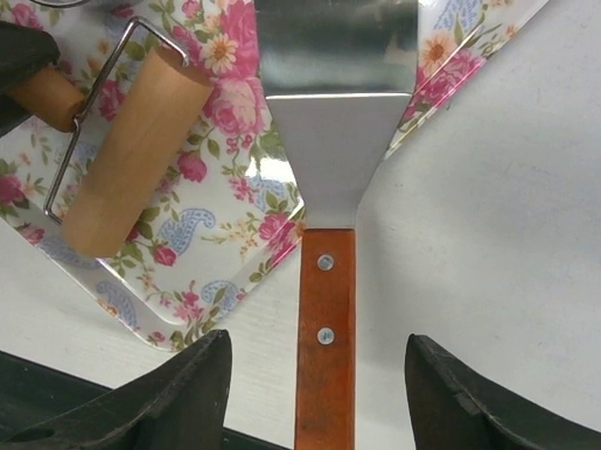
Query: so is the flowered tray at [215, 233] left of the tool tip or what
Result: Yes.
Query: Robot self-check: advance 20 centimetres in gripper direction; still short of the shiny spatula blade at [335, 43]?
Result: No.
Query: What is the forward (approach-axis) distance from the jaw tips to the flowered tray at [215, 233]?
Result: 11.1 centimetres.
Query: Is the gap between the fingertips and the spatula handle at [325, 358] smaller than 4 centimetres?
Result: No.
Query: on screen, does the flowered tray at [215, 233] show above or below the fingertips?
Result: Above.
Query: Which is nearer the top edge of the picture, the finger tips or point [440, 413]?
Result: The finger tips.
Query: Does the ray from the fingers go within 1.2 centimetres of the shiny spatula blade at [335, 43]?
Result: No.
